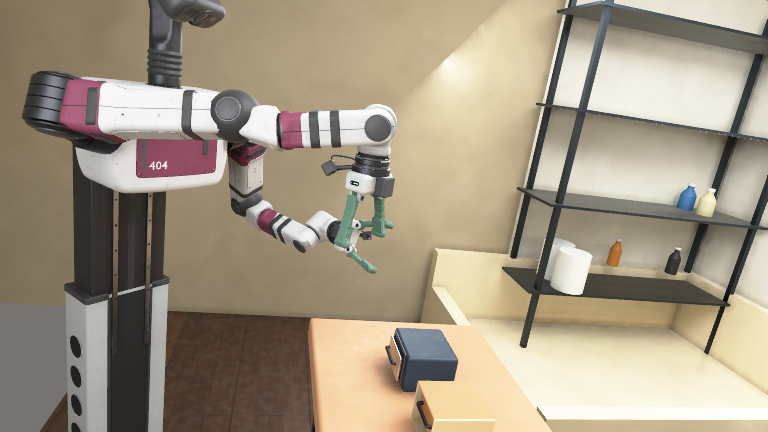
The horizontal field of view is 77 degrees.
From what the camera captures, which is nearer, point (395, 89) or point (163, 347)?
point (163, 347)

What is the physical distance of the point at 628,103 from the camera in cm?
291.8

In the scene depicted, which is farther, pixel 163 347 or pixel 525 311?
pixel 525 311

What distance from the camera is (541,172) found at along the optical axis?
294.1 cm

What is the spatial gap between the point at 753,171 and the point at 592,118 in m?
1.076

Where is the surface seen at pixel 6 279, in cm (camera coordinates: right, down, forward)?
(-201.3, 33.9, 259.8)

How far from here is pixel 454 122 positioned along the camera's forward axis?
9.218 ft

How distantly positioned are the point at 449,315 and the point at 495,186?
85.5 cm

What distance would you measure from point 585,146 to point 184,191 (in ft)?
7.669

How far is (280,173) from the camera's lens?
8.884 ft

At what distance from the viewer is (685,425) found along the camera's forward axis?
70.95 inches

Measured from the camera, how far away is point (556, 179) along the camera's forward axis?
9.753 ft

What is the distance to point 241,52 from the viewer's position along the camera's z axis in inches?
98.31

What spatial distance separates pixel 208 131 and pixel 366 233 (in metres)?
0.598

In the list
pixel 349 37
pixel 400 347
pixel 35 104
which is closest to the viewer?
pixel 35 104

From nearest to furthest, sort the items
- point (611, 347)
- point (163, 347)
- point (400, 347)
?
point (400, 347), point (163, 347), point (611, 347)

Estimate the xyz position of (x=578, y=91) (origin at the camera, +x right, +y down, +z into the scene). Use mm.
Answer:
(1133, -725, 2838)

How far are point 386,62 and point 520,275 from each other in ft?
4.787

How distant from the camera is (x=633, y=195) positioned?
122.28 inches

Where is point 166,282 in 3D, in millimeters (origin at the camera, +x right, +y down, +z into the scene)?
(-555, 170, 1244)

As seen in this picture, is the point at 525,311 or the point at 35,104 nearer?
the point at 35,104

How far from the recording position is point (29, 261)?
2.594 m

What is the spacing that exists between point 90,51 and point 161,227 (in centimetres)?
168.6
